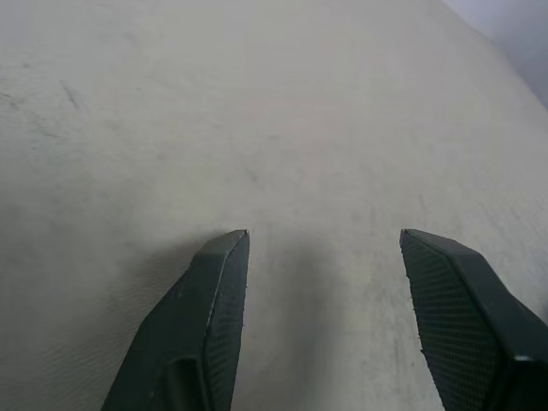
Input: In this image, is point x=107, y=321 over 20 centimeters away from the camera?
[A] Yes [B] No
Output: [B] No
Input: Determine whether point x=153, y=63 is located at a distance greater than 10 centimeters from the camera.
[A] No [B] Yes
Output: [B] Yes
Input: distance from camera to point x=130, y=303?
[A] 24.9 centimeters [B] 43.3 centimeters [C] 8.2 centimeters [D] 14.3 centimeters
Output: [C] 8.2 centimeters
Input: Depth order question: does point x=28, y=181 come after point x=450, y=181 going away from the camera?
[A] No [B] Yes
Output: [A] No
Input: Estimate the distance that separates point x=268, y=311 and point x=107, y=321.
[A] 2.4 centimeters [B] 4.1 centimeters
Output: [B] 4.1 centimeters
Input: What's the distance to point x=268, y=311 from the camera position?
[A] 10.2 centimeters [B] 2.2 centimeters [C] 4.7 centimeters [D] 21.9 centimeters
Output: [A] 10.2 centimeters
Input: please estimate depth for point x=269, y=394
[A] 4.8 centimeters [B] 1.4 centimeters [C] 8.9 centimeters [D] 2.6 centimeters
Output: [C] 8.9 centimeters
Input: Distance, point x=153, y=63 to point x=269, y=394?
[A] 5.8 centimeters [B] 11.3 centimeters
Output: [B] 11.3 centimeters
